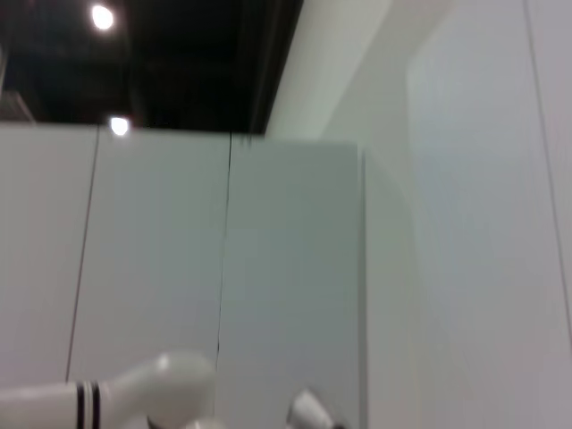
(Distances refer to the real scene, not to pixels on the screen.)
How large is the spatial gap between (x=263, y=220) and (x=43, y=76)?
14.560 feet

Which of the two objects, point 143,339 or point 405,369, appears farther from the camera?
point 143,339

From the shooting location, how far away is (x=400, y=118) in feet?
4.044

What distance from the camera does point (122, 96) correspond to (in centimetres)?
540.9

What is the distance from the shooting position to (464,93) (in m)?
0.866

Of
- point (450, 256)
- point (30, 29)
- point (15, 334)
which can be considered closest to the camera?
point (450, 256)

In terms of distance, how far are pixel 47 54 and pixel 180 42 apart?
3.880ft

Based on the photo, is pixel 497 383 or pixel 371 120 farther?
pixel 371 120

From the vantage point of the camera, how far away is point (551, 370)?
60.6 centimetres

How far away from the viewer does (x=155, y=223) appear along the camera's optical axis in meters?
1.513

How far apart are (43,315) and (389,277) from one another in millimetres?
883

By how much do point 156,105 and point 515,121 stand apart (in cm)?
524.3

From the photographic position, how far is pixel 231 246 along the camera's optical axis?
1.514 m

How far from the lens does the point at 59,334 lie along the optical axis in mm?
1391

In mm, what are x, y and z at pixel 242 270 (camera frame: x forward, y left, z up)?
(1493, 137, -149)

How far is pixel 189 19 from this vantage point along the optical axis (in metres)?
4.728

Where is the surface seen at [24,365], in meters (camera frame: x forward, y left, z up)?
(1.358, 0.665, -0.372)

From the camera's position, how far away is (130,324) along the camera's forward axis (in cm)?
141.9

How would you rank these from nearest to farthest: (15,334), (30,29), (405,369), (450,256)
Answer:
(450,256) → (405,369) → (15,334) → (30,29)

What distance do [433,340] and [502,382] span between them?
0.760 ft

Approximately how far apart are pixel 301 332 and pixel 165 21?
4008mm

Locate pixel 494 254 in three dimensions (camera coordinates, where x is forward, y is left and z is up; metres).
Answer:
(0.743, -0.276, -0.051)

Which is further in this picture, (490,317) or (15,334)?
(15,334)
